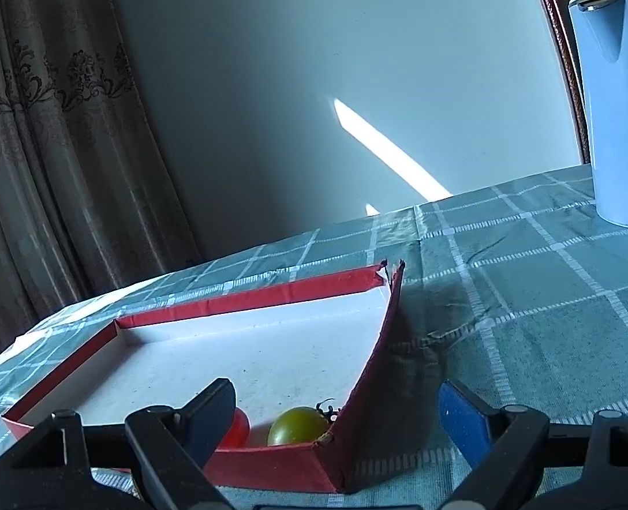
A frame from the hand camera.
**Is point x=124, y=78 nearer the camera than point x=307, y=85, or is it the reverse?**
point x=307, y=85

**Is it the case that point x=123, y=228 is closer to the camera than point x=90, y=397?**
No

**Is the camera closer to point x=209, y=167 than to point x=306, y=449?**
No

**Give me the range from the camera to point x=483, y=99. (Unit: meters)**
0.914

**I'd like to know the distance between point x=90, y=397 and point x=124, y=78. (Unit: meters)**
1.259

